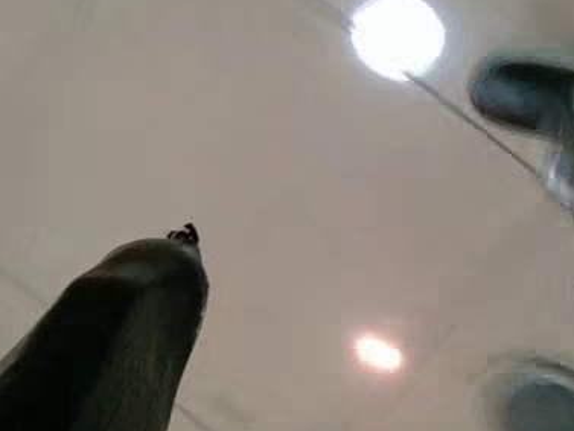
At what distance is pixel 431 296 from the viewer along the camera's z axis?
0.696m

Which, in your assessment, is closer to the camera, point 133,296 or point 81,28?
point 133,296

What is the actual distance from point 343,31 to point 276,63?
84 millimetres

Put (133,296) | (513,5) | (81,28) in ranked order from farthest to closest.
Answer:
(81,28) > (513,5) > (133,296)

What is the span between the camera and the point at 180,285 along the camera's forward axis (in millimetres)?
89

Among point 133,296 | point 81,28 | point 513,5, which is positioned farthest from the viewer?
point 81,28

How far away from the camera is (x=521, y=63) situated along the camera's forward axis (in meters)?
0.584

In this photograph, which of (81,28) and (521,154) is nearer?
(521,154)

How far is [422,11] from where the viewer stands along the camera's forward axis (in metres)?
0.600

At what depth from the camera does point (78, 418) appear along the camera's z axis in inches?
2.48

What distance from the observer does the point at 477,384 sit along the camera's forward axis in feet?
2.359

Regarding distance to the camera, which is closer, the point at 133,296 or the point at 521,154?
the point at 133,296

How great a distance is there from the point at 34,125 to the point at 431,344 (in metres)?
0.598

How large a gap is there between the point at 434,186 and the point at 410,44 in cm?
15.0

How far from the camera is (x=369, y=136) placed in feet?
2.156

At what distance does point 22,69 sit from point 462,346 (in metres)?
0.667

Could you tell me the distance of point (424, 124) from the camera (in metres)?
0.635

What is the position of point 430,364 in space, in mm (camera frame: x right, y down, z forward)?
(171, 177, 730)

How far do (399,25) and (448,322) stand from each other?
333mm

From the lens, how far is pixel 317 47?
2.134 ft

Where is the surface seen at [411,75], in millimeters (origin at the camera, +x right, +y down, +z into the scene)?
(128, -143, 623)

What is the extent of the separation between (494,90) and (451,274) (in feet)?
0.681

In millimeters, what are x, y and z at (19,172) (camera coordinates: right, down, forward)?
(-370, -60, 900)
